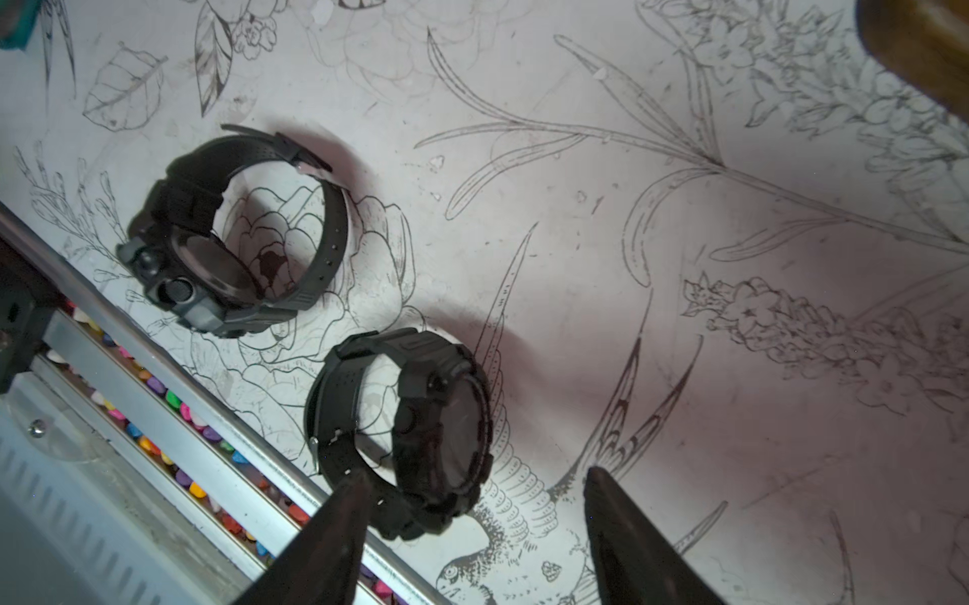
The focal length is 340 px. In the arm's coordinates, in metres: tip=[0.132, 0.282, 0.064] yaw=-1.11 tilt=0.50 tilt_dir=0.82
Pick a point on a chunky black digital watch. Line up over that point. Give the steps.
Chunky black digital watch: at (193, 276)
Spot straight below the gripper: (502, 419)
Gap right in the image ≈ -0.110 m
Gap up in the image ≈ 0.057 m
Image right, in the arm's axes = (cos(yaw), sin(yaw)) = (cos(-1.11), sin(-1.11)) = (0.445, -0.896)
Image up, in the arm's axes = (-sin(yaw), cos(yaw)) = (0.896, 0.445)
Move = gap right × image right + gap up × image up = -0.110 × (0.445, -0.896) + 0.057 × (0.896, 0.445) = (0.002, 0.124) m
Goal = tip + move = (0.132, 0.282) + (0.002, 0.124) = (0.134, 0.406) m
Length of the move = √(0.002² + 0.124²) = 0.124 m
Lined up before moving (within 0.02 m)? 0.124 ≥ 0.02, so no
